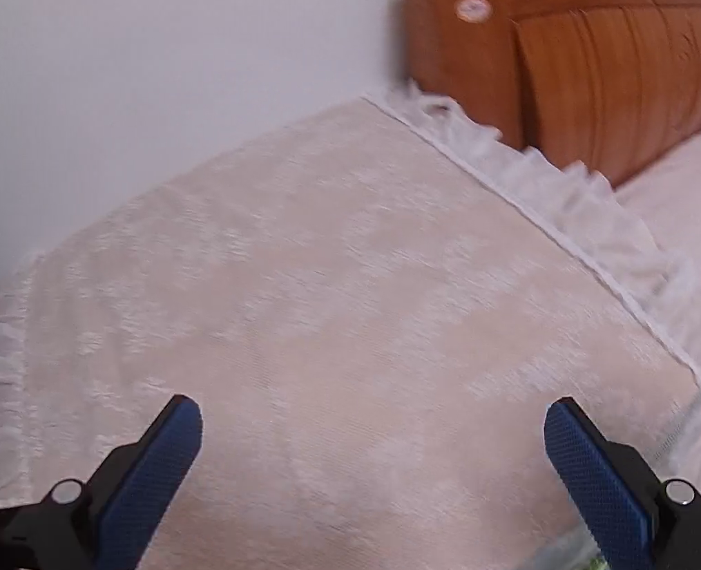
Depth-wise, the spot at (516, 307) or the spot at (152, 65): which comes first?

That would be the spot at (516, 307).

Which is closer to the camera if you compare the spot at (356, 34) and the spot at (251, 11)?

Should be the spot at (251, 11).

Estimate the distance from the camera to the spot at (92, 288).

Its depth is about 43.4 centimeters.

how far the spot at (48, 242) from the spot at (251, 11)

approx 42.0 centimeters

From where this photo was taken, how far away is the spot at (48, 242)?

Its depth is about 49.7 centimeters.

